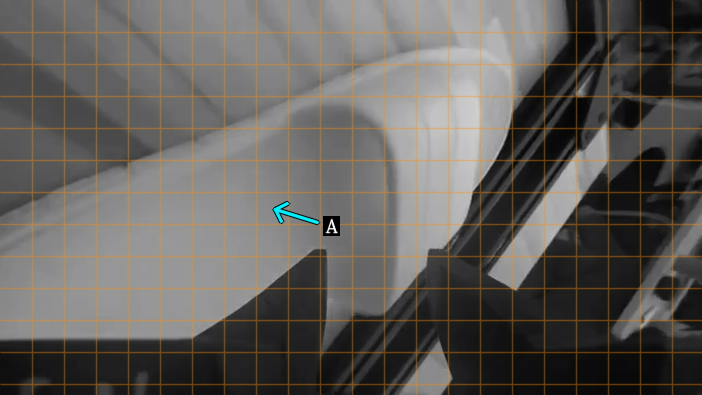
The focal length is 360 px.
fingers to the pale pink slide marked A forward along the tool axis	2.3 in
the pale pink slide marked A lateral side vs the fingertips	left
